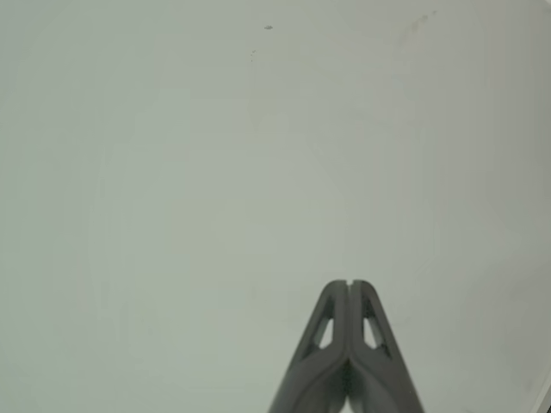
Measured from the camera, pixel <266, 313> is 66.5 cm away.
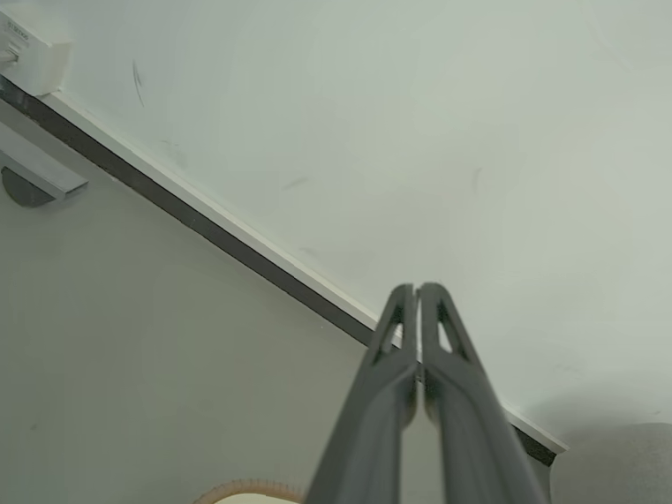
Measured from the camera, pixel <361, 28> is 53.4 cm away.
